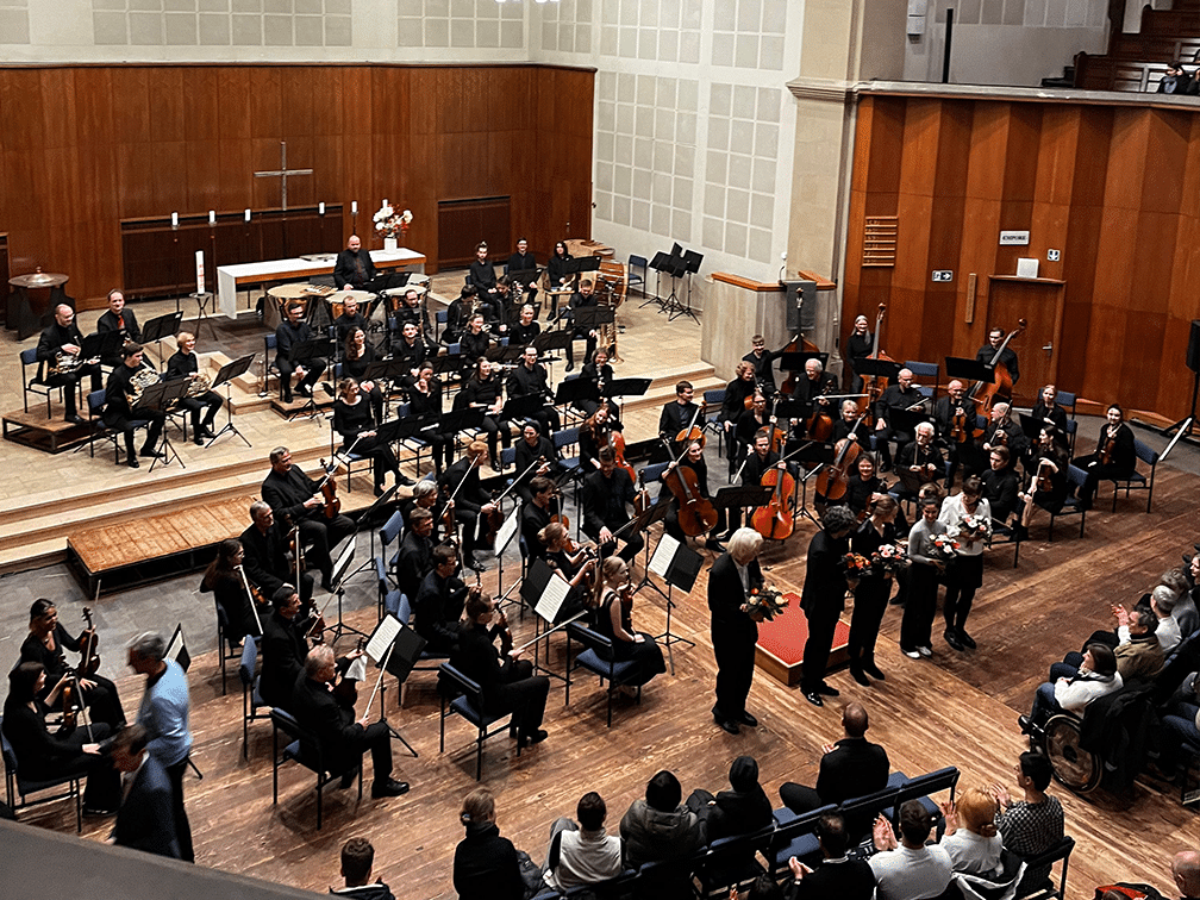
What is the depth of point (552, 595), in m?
8.82
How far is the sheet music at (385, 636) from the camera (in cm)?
825.0
